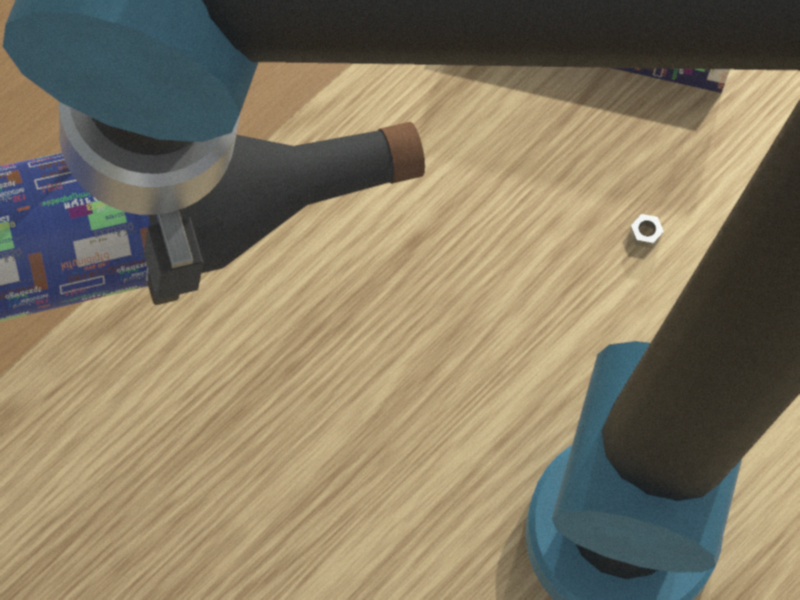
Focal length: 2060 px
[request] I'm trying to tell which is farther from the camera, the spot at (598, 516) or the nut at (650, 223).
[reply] The nut at (650, 223)
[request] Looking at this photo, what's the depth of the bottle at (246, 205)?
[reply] 104 cm
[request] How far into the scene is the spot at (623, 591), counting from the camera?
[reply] 130 cm
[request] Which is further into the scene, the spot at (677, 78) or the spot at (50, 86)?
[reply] The spot at (677, 78)
